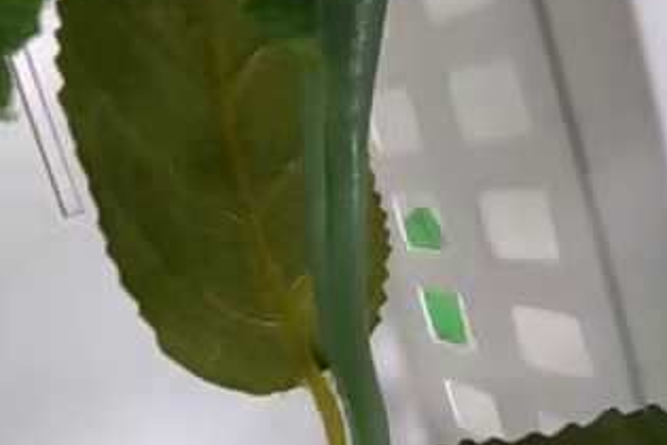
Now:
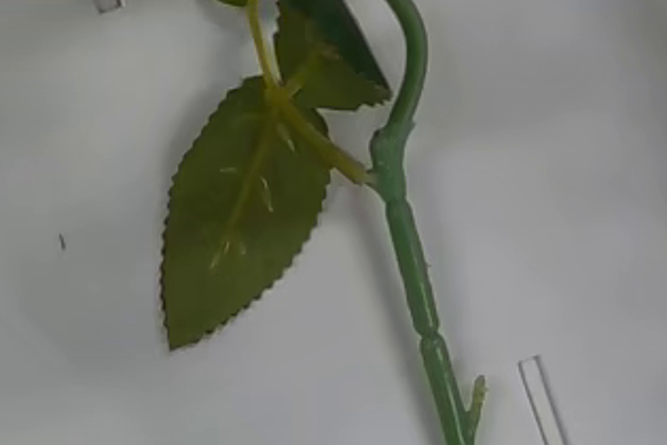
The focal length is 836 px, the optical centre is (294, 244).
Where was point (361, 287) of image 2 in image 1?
out of view
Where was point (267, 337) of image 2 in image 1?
out of view
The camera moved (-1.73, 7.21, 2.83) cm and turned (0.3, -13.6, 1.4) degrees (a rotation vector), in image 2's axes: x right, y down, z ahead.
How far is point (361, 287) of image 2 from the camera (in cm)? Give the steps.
Same point in image 1: out of view, so can't triangulate
Estimated depth ~ 18.1 cm
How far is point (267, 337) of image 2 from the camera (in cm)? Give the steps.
Same point in image 1: out of view, so can't triangulate
Estimated depth ~ 18.1 cm
